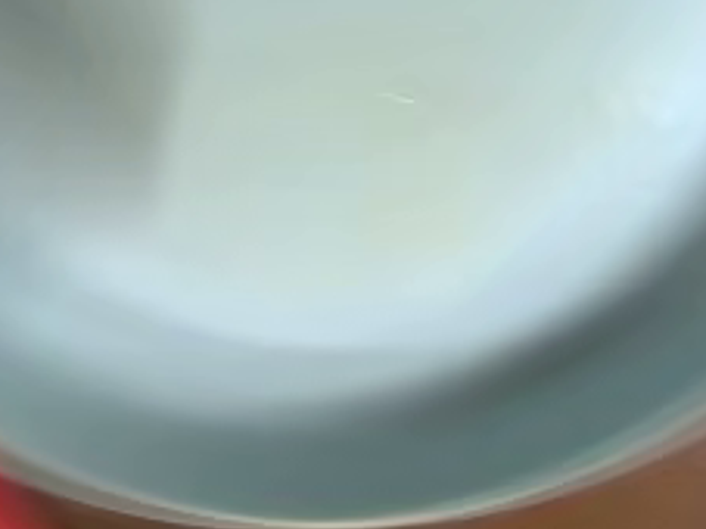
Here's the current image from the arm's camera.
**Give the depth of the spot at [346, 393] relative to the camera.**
18.1 centimeters

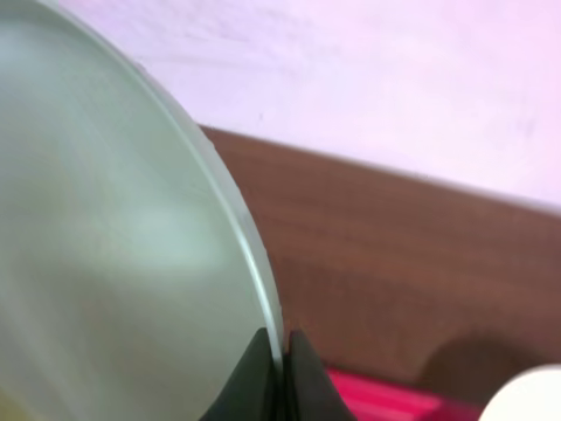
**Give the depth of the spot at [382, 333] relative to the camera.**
33.2 centimeters

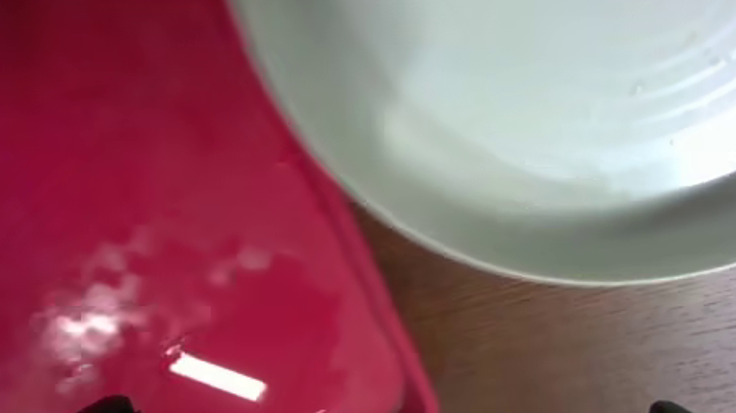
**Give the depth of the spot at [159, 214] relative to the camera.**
19.4 centimeters

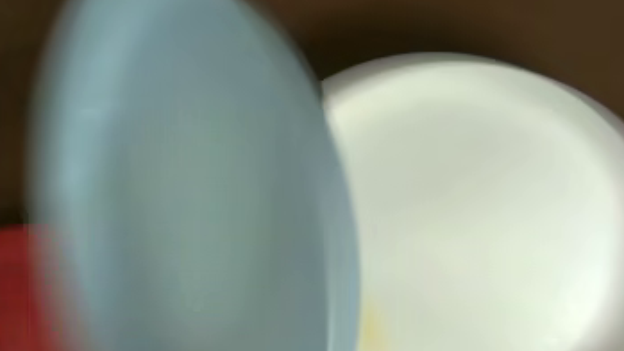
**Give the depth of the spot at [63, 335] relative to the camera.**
32.7 centimeters

